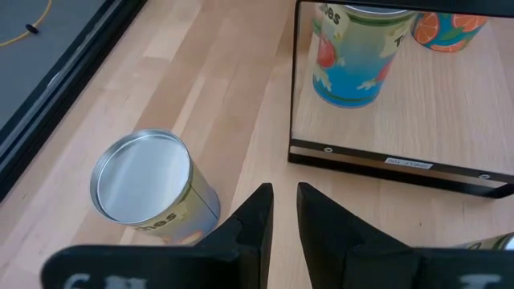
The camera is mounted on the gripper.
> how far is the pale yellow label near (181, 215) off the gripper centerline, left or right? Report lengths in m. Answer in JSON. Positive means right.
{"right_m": -0.064}
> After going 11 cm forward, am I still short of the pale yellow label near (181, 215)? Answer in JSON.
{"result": false}
